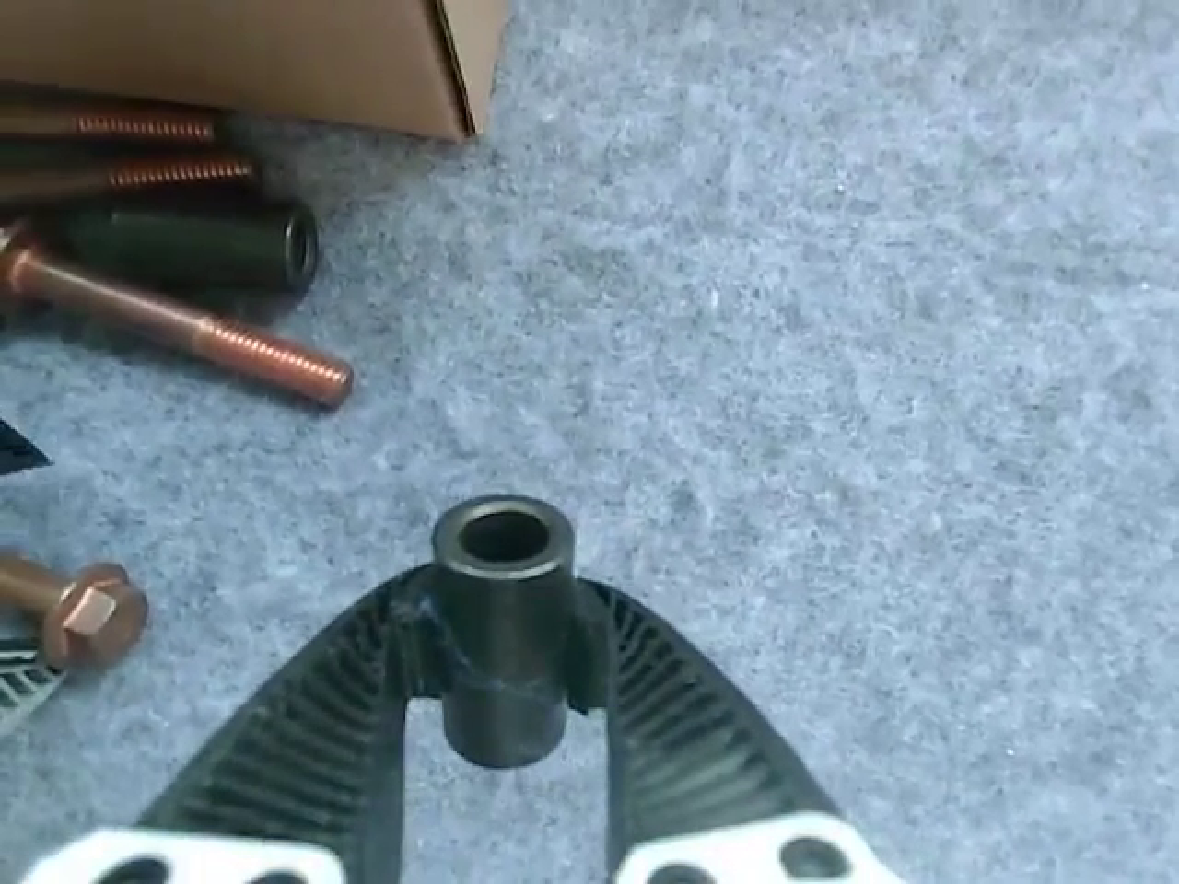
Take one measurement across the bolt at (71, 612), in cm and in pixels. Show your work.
Real span ≈ 1.7 cm
Edge pixels: (66, 668), (75, 576)
Apparent span = √((75 - 66)² + (668 - 576)²) = 92 px
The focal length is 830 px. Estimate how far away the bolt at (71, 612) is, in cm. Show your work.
Distance from the camera = focal length · real span / apparent span = 830 · 1.7 / 92 = 15.3 cm
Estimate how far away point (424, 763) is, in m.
0.17
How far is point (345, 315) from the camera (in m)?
0.17
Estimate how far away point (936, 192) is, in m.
0.17
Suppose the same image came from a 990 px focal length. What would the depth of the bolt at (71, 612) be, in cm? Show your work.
Distance from the camera = focal length · real span / apparent span = 990 · 1.7 / 92 = 18.3 cm
